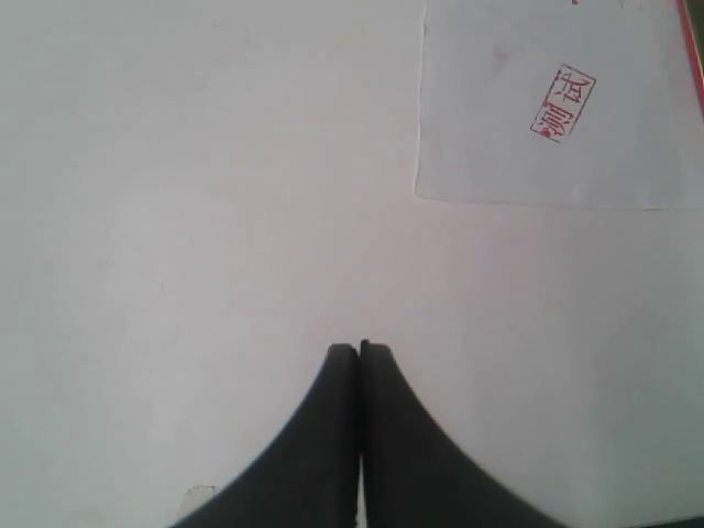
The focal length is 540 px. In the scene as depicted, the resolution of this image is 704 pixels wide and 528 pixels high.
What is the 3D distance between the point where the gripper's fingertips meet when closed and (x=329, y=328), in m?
0.140

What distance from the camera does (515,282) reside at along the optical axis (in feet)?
0.871

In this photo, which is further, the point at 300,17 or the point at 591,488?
the point at 300,17

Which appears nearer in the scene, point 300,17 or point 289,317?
point 289,317

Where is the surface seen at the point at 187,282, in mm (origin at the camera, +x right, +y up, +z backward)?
(-78, -21, -261)

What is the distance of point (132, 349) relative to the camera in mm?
255

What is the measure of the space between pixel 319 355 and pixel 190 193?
0.102m

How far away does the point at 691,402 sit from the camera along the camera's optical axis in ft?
0.848

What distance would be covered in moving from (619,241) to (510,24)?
125 millimetres

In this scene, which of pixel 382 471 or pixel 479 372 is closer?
pixel 382 471

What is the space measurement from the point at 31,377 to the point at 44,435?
0.027m

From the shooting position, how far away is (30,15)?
0.279 metres

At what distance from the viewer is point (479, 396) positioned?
0.256m

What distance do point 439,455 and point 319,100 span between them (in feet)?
0.746

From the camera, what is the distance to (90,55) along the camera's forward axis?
27.7 cm

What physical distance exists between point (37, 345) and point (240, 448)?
0.347ft

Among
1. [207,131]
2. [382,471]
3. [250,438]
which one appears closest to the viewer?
[382,471]

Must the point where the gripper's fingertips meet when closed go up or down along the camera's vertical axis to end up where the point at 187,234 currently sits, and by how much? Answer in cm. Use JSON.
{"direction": "up", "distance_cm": 3.4}

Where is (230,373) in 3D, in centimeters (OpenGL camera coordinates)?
(-5.6, -6.3, -25.5)

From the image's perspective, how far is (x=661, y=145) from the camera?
278 mm

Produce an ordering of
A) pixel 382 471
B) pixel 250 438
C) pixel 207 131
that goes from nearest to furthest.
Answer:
1. pixel 382 471
2. pixel 250 438
3. pixel 207 131

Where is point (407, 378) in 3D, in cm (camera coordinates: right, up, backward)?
(2.7, -6.6, -25.7)

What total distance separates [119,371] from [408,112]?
0.188 meters

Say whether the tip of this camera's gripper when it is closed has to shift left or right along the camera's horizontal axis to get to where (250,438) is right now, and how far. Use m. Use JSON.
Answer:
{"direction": "left", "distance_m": 0.048}

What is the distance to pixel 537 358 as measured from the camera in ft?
0.853

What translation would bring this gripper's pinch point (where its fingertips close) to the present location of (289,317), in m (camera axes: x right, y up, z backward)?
(-0.031, -0.006, -0.140)

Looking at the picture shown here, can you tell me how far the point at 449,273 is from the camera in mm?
265
